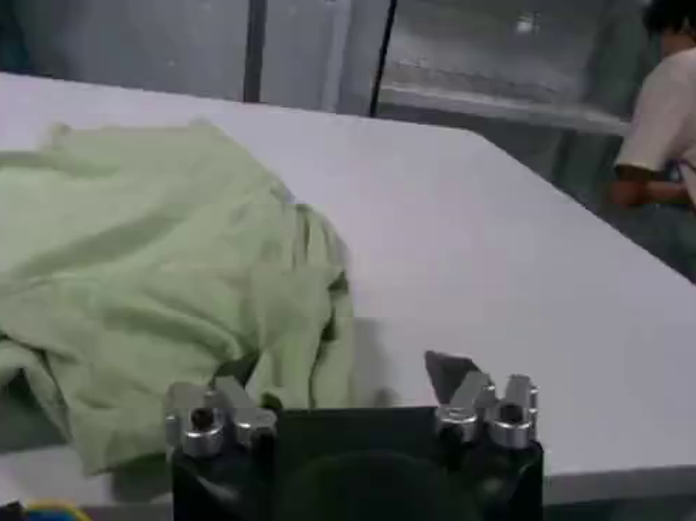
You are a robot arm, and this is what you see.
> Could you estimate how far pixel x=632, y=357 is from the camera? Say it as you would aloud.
thirty-one centimetres
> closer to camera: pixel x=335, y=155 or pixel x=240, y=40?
pixel x=335, y=155
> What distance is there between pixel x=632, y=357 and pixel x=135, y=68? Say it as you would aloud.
one hundred ninety centimetres
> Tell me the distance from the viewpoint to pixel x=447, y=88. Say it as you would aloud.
one hundred forty-three centimetres
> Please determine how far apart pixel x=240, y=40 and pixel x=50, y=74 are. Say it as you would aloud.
seventy-one centimetres
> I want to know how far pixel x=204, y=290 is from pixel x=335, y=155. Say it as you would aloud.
thirty-three centimetres
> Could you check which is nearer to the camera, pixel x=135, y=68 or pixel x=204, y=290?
pixel x=204, y=290
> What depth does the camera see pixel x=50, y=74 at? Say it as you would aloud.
one hundred sixty-eight centimetres
